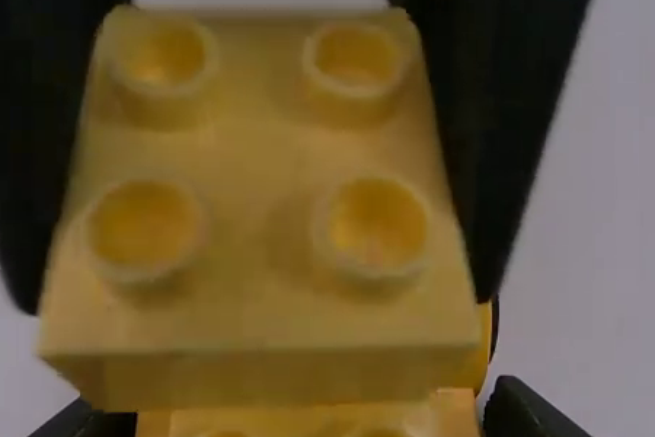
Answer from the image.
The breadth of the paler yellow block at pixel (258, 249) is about 1.4 in.
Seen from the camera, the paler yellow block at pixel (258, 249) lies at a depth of 1.9 in.
